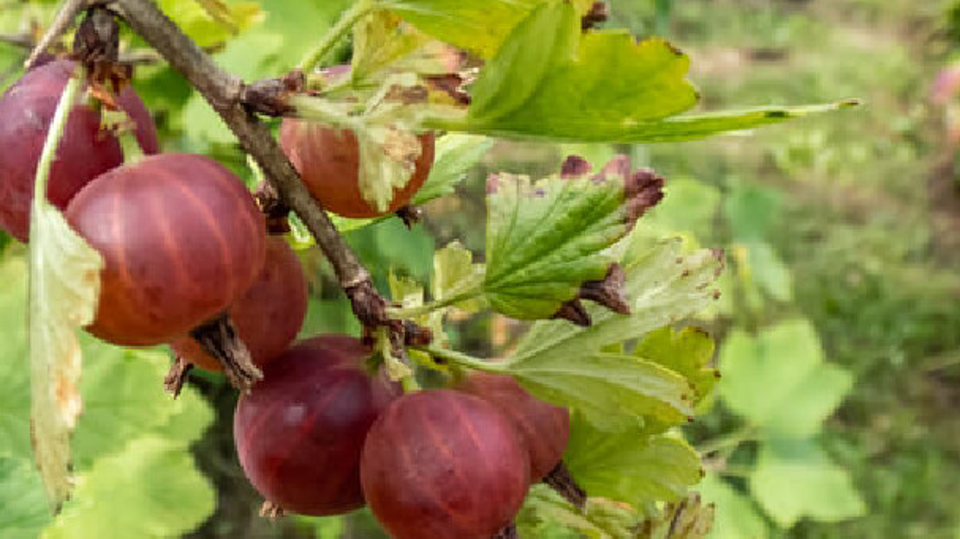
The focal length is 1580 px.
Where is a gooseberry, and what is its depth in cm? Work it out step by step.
Pixel: (168, 245)
Opposite edges: (114, 343), (212, 160)
Span in pixels = √((212 − 114)² + (343 − 160)²) = 208 px
Actual span ≈ 1.8 cm
Distance from the camera = focal length × actual span / span in pixels = 1580 × 1.8 / 208 = 13.7 cm
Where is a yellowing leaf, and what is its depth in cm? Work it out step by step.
Pixel: (57, 323)
Opposite edges: (57, 506), (70, 79)
Span in pixels = √((70 − 57)² + (506 − 79)²) = 427 px
Actual span ≈ 3.6 cm
Distance from the camera = focal length × actual span / span in pixels = 1580 × 3.6 / 427 = 13.3 cm
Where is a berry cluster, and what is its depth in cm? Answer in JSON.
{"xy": [257, 324], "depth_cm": 15.6}
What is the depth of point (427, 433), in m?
0.149
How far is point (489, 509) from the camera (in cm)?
15.2
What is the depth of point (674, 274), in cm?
15.6
